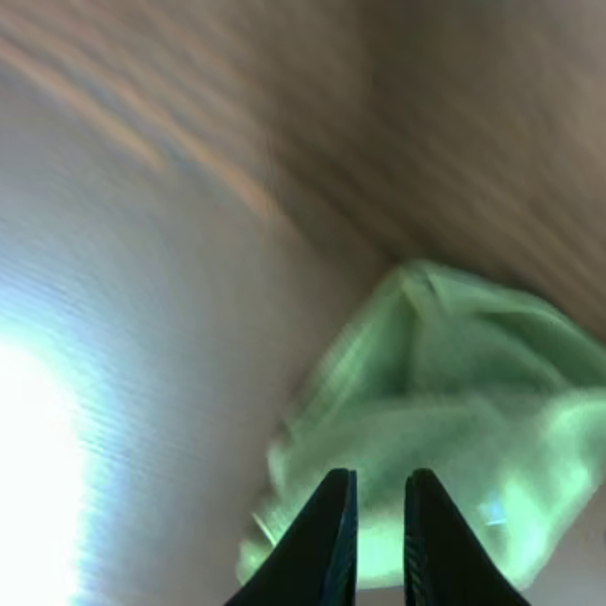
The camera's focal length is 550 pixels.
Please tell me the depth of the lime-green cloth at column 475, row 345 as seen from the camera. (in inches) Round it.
10 inches.
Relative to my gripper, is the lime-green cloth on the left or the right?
Right.
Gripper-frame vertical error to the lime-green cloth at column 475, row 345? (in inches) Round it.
2 inches down.
